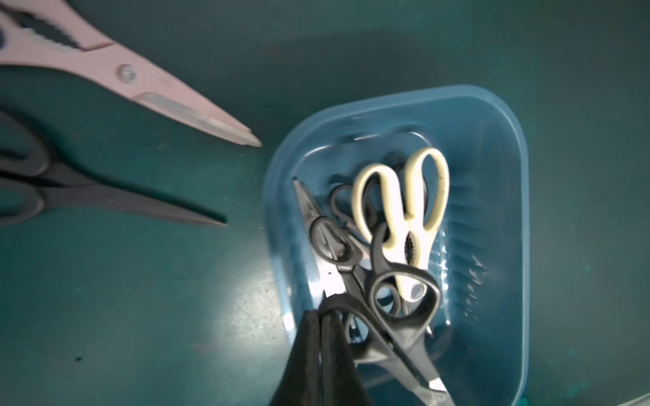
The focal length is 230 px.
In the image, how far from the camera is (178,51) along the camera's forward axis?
15.0 centimetres

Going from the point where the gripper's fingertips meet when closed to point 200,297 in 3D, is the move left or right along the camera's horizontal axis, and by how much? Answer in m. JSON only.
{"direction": "left", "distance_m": 0.096}

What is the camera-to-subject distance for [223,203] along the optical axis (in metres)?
0.171

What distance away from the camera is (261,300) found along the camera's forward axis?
190 mm

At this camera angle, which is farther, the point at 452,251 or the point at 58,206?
the point at 452,251

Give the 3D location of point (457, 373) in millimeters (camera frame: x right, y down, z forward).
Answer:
(122, 148, 204)

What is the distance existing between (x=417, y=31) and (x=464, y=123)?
8.2 cm

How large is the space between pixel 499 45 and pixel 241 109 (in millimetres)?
220

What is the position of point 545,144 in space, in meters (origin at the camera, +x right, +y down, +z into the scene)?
(0.216, -0.049, 0.219)

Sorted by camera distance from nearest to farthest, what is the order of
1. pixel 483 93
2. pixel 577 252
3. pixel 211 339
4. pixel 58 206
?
1. pixel 483 93
2. pixel 58 206
3. pixel 211 339
4. pixel 577 252

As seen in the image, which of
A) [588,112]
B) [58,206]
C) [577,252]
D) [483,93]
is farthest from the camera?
[577,252]

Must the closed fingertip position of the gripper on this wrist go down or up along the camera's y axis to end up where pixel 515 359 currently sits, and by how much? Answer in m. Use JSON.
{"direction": "down", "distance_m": 0.063}

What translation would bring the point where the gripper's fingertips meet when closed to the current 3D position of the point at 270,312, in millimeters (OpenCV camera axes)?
(-44, 40, 98)

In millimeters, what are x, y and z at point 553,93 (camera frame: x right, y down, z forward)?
(216, -92, 212)

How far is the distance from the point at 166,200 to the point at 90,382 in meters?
0.148

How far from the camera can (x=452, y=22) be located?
0.597 feet

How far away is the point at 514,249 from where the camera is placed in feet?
0.497

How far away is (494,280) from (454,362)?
3.68 inches

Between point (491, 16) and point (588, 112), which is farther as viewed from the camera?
point (588, 112)

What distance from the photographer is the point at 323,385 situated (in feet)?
0.201

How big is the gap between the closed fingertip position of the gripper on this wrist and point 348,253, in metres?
0.075

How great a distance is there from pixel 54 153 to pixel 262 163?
5.05 inches

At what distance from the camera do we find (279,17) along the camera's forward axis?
0.158m

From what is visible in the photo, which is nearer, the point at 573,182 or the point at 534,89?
the point at 534,89

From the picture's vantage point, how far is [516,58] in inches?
7.81

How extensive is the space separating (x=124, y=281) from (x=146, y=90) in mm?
128

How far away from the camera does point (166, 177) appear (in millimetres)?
161
